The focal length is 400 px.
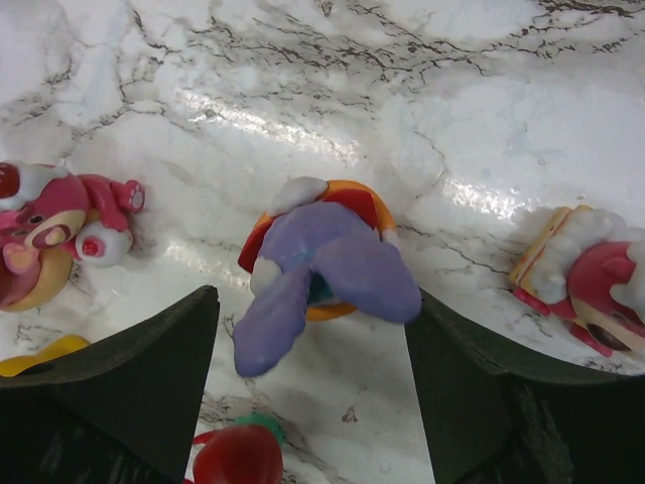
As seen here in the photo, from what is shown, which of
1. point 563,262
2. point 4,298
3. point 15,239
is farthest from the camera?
point 4,298

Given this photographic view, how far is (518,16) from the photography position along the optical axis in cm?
15.9

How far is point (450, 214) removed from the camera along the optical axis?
16.9cm

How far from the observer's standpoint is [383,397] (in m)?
0.180

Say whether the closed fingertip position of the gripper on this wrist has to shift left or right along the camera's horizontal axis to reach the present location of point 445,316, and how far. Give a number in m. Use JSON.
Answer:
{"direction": "right", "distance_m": 0.039}

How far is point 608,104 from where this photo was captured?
156 mm

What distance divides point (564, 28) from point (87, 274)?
0.806 ft

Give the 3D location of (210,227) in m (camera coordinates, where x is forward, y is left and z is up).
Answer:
(0.189, 0.055, 0.008)

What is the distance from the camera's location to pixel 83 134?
0.646 feet

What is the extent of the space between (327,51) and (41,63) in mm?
147

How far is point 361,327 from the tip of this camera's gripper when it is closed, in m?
0.042

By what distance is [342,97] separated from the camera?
0.570ft

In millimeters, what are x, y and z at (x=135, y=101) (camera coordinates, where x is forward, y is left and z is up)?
(191, 92, 69)

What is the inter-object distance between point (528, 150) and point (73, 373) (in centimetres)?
17.0

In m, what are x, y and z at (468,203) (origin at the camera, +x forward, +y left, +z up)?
(0.168, -0.061, 0.017)

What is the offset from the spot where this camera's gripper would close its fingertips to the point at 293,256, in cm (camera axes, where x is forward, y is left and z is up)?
(-4.5, 0.2, 1.6)

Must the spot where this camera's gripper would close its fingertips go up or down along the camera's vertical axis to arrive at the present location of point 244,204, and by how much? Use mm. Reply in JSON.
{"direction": "up", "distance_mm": 38}

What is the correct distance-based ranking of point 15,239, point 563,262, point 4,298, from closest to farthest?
point 563,262 < point 15,239 < point 4,298

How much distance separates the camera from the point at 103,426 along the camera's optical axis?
0.073m

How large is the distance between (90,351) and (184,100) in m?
0.136

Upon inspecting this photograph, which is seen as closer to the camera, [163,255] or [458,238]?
[458,238]

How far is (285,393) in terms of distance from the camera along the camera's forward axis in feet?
0.616

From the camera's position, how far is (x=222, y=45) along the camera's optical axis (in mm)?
181

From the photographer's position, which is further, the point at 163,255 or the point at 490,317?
the point at 163,255

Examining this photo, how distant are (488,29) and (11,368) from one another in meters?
0.244

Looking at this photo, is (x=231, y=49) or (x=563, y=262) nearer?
(x=563, y=262)

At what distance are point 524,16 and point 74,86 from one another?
0.211 metres
